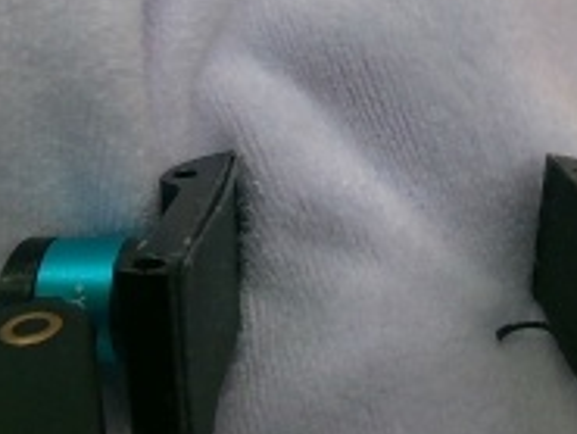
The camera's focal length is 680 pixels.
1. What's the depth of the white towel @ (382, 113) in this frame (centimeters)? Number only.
12.6
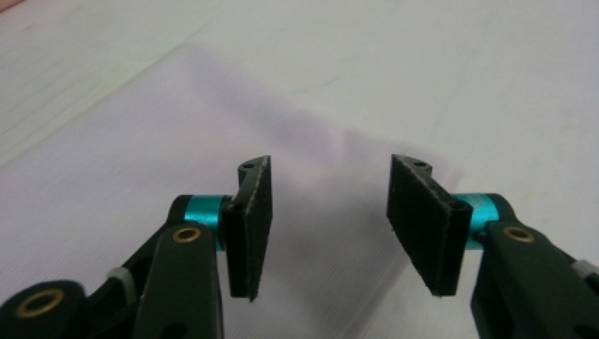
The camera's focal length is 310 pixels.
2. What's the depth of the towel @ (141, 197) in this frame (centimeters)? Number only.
17.1
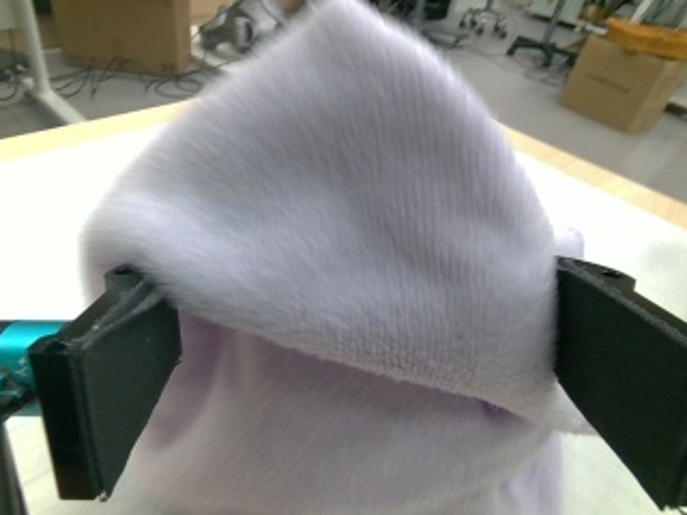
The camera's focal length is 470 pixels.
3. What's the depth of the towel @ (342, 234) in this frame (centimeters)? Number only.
8.7
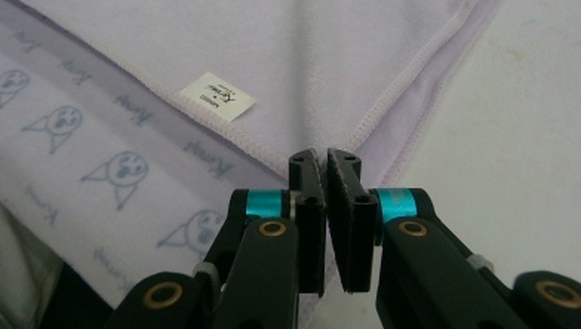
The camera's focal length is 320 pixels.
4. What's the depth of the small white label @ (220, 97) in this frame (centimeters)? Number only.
16.5
